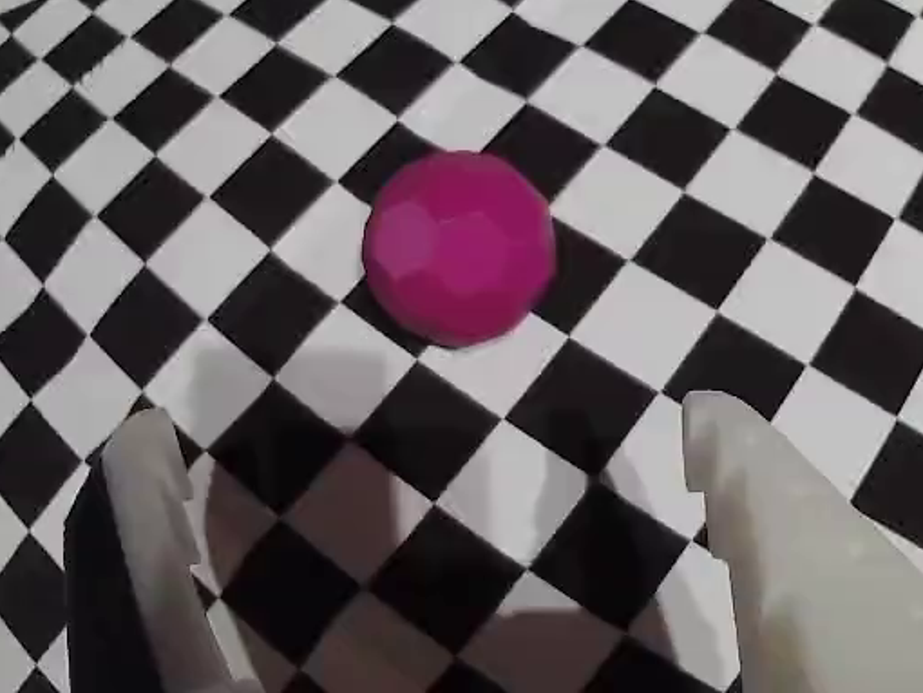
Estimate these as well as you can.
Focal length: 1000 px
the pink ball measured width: 3.4cm
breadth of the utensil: Utensil not visible
